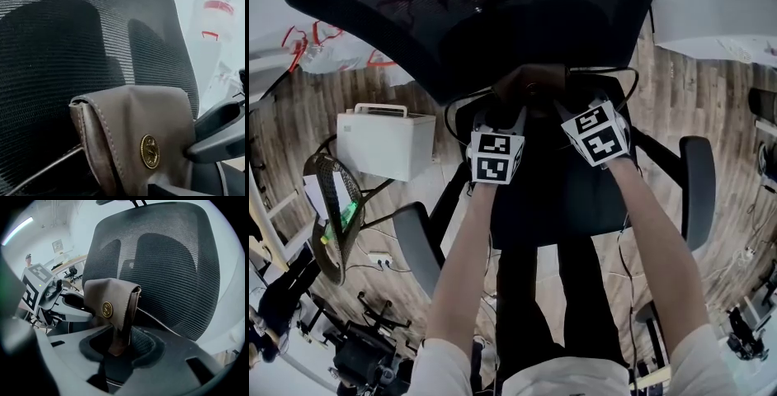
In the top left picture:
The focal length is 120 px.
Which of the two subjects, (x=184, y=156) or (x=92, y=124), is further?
(x=184, y=156)

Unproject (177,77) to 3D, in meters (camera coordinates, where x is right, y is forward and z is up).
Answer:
(0.113, 0.240, 0.045)

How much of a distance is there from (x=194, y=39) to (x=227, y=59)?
0.238 meters

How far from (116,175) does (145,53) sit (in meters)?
0.180

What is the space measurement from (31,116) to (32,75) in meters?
0.036

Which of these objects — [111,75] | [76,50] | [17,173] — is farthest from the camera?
[111,75]

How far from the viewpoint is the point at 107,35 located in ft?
0.513

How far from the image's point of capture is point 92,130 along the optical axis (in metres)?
0.082

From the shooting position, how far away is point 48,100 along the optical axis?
0.321ft

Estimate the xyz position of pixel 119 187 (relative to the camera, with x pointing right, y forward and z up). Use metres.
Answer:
(-0.002, 0.073, -0.067)

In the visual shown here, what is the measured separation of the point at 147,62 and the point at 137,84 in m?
0.050

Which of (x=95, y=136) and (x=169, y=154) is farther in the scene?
(x=169, y=154)

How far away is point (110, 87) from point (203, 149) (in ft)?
0.408

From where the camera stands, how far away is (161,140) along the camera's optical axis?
11.6cm

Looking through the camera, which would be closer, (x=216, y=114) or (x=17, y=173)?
(x=17, y=173)

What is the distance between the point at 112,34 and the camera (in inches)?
6.40

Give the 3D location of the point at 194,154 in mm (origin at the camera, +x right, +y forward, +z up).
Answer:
(79, 107, -58)

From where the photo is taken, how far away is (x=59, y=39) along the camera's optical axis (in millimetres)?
116

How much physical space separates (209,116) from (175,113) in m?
0.064

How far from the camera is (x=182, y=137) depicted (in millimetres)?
129

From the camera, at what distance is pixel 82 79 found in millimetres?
123

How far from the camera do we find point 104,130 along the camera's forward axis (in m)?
0.085

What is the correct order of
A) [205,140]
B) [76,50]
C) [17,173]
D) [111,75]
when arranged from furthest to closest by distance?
[111,75], [76,50], [205,140], [17,173]
